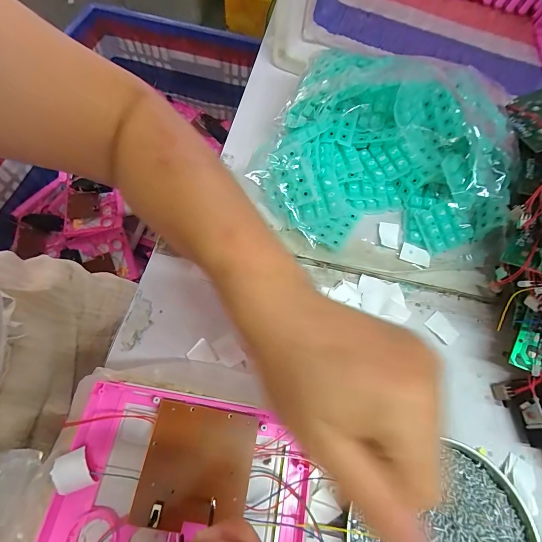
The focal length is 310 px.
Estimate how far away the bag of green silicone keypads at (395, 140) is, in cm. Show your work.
Opposite edges: (251, 158), (514, 156)
Real size ~ 27.0 cm
Apparent size = sqrt((514 - 251)**2 + (158 - 156)**2) = 263 px
Depth = focal length * real size / apparent size = 310 * 27.0 / 263 = 31.8 cm
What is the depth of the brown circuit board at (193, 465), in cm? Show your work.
Opposite edges: (201, 406), (178, 532)
Real size ~ 8.8 cm
Apparent size = sqrt((201 - 178)**2 + (532 - 406)**2) = 128 px
Depth = focal length * real size / apparent size = 310 * 8.8 / 128 = 21.3 cm
